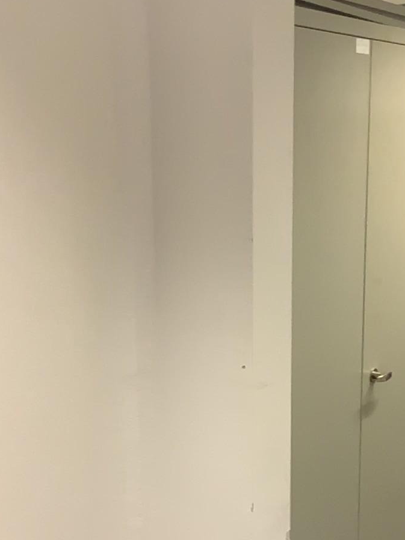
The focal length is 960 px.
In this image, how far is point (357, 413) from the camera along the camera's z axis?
8.69 ft

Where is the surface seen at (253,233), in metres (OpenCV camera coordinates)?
(0.11, -0.08, 2.00)

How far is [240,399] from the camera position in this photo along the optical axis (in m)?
2.03

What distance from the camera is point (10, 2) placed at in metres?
1.79

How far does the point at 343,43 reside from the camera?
245 cm

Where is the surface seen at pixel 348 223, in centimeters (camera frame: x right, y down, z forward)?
(38, -12, 252)

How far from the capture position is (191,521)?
2.14m

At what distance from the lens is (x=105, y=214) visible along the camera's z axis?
6.61ft

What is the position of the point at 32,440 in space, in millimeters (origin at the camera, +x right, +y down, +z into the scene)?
(-336, 339, 1911)

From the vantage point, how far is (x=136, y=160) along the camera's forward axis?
2.06 metres

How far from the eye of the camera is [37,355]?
1.90 meters

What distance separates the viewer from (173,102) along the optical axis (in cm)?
205
